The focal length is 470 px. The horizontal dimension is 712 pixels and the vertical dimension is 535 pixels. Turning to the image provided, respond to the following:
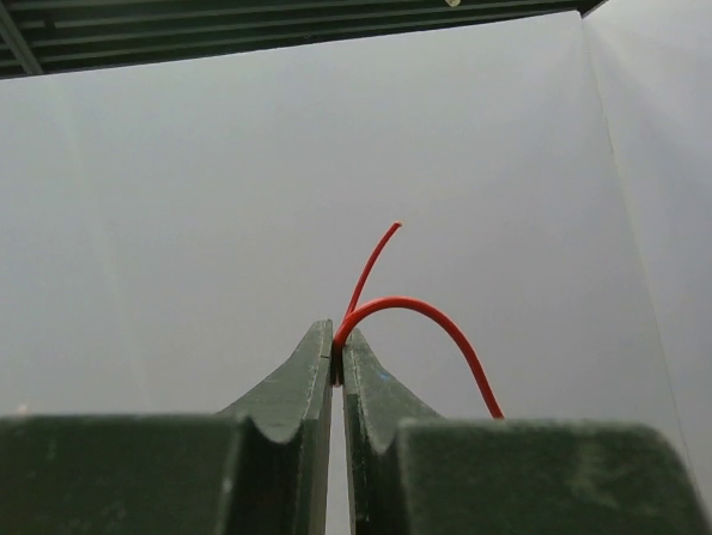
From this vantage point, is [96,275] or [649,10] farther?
[649,10]

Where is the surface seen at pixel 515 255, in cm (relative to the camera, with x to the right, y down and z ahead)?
(24.9, -1.8, 74.3)

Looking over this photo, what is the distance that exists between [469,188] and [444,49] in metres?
0.217

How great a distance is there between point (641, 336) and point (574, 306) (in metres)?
0.155

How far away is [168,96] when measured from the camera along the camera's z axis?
581 millimetres

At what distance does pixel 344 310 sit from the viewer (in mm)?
641

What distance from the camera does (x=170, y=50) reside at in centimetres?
250.5

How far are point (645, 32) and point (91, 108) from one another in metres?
0.802

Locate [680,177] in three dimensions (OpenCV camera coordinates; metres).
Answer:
(0.505, -0.140, 0.741)

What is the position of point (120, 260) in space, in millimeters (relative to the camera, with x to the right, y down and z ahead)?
(-282, -9, 550)

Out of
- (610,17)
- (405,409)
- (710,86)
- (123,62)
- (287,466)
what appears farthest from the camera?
(123,62)

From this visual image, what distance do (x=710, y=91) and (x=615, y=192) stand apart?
0.639 ft

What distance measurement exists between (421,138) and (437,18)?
2.952 metres

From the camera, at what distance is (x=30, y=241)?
0.519 m

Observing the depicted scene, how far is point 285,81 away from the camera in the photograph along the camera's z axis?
0.636 metres

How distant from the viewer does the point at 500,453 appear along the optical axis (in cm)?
3.3

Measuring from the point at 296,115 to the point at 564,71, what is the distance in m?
0.481

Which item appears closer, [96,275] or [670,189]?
[96,275]

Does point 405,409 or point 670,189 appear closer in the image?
point 405,409

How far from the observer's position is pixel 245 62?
0.618m

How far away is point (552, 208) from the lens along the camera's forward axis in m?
0.774

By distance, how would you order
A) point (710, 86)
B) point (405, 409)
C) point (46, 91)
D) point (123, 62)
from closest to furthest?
point (405, 409) → point (46, 91) → point (710, 86) → point (123, 62)

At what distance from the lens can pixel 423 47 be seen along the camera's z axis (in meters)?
0.715
